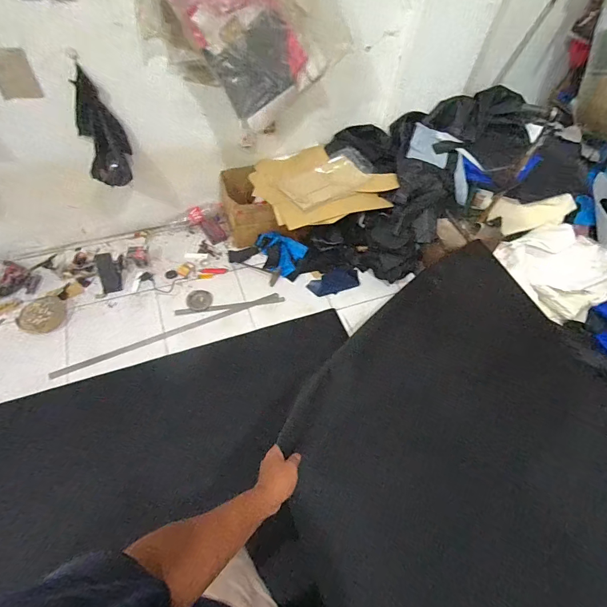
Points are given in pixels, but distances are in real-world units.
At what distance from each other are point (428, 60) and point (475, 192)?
670 mm

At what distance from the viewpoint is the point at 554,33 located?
1835 mm

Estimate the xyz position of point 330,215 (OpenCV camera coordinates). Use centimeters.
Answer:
(13.1, -43.1, 172.9)

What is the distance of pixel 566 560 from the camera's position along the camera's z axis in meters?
0.875

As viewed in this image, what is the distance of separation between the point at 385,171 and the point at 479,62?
0.731m

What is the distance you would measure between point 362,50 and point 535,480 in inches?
69.89

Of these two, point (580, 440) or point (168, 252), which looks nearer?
point (580, 440)

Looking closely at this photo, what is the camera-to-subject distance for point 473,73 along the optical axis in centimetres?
181.2

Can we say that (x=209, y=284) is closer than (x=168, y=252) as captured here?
Yes

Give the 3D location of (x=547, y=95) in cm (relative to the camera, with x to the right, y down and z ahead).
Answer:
(141.2, -120.1, 203.2)

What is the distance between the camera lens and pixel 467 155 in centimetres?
176.0

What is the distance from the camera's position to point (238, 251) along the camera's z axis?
1861 millimetres

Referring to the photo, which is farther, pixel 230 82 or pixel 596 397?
pixel 596 397

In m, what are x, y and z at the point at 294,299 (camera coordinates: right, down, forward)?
(-0.043, -0.018, 1.721)

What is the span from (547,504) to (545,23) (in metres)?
2.204

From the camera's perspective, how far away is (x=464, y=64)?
1747 mm

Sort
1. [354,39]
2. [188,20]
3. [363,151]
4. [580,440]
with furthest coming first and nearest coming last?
[363,151] → [354,39] → [580,440] → [188,20]

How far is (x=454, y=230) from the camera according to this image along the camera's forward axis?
172.7 centimetres

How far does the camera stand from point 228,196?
1743mm

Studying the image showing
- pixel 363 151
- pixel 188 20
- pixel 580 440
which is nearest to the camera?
pixel 188 20

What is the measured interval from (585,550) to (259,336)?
1245 mm

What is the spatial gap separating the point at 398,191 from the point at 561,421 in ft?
3.965

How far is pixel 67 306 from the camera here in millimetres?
1536
